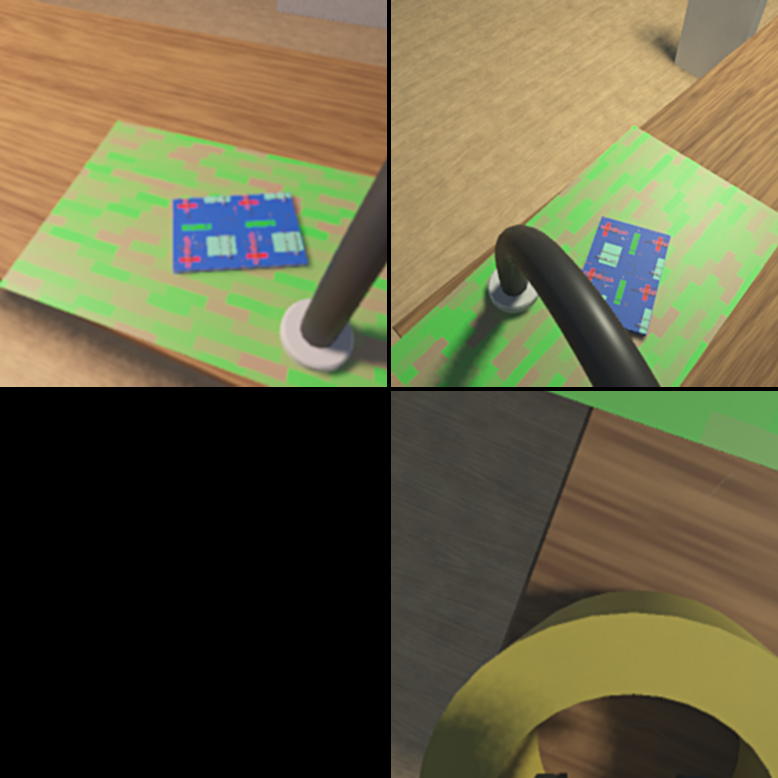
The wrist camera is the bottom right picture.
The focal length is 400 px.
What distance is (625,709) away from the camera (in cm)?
14.4

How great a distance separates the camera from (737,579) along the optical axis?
0.440ft

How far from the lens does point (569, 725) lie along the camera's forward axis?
148mm

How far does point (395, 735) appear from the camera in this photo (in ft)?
3.08

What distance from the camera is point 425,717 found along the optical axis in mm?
924

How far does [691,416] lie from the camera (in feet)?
0.43

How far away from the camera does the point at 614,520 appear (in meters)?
0.14

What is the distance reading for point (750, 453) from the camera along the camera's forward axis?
0.425ft
